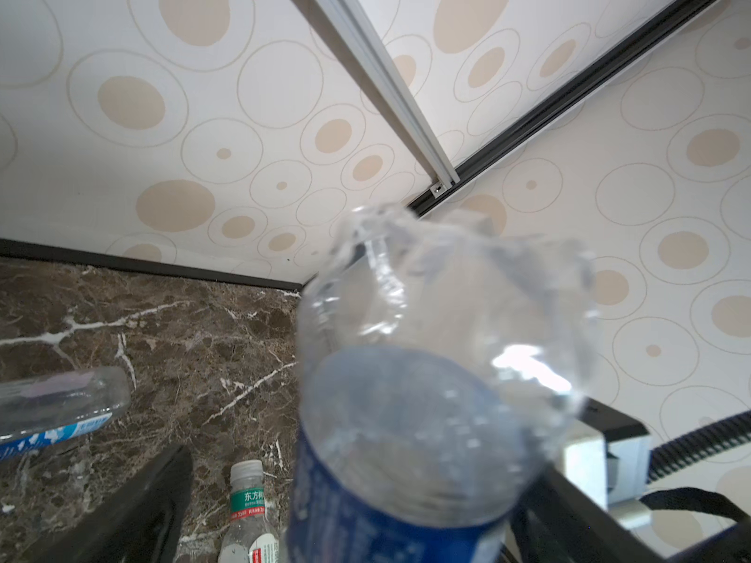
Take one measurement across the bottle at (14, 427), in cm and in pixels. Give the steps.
Actual size ~ 5.6 cm
Edges: (0, 383), (22, 452)
Apparent size = sqrt((22 - 0)**2 + (452 - 383)**2) = 72 px
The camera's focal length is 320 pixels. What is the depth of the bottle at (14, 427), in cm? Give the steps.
Distance from the camera = focal length * actual size / apparent size = 320 * 5.6 / 72 = 24.9 cm
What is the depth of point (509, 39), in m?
0.444
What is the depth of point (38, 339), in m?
0.336
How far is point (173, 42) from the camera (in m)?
0.294
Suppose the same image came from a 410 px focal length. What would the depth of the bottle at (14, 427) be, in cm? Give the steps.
Distance from the camera = focal length * actual size / apparent size = 410 * 5.6 / 72 = 31.9 cm
